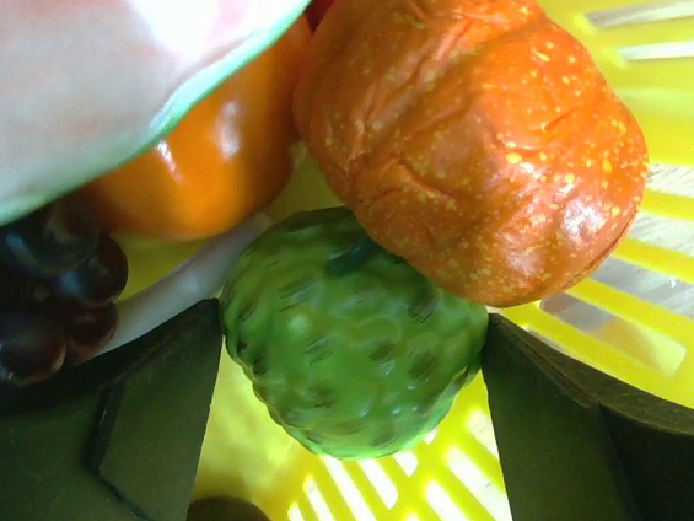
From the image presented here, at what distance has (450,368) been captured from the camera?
0.118 meters

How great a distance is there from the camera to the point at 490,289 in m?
0.085

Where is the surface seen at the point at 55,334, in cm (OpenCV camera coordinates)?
(-6.5, 1.7, 10.7)

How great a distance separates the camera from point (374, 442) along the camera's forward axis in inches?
4.69

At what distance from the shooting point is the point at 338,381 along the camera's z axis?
0.362 ft

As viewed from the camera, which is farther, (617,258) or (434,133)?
(617,258)

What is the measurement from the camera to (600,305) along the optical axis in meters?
0.131

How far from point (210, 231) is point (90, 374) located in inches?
1.80

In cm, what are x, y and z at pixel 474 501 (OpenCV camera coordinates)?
(3.8, 7.3, 14.3)

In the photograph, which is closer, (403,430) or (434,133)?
(434,133)

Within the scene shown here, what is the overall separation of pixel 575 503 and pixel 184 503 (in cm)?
9.0

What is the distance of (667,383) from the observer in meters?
0.112

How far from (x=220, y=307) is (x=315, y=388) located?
41mm

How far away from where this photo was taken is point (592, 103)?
0.078 metres

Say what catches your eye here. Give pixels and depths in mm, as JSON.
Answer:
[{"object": "orange bumpy fruit", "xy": [469, 129], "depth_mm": 73}, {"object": "green bumpy ball", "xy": [347, 339], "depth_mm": 110}, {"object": "orange pepper", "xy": [200, 160], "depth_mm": 104}]

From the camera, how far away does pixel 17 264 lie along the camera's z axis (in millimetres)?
94

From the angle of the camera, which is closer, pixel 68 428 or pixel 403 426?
pixel 68 428

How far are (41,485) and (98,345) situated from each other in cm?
6.2
